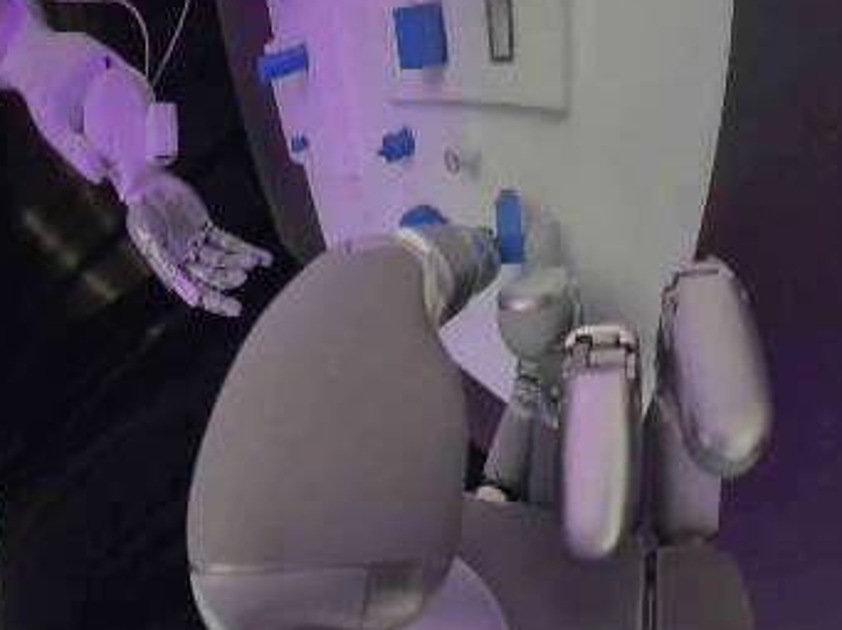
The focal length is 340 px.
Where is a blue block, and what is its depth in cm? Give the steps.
Location: (423, 25)
Opposite edges: (417, 6), (424, 68)
Size in the image = sqrt((424 - 417)**2 + (68 - 6)**2) = 62 px
True size ~ 2.2 cm
Distance from the camera = focal length * true size / size in the image = 340 * 2.2 / 62 = 12.1 cm
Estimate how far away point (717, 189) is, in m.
0.088
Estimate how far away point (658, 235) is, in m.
0.111
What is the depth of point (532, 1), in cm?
9.8
